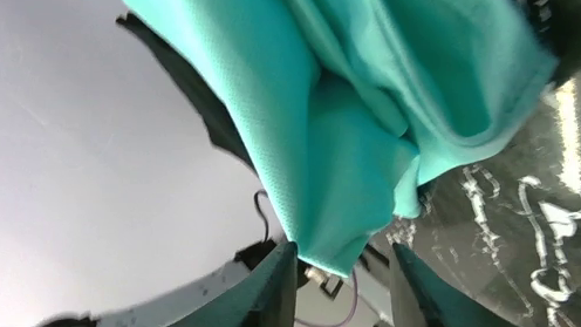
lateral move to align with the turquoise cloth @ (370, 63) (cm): 1.0 to the right
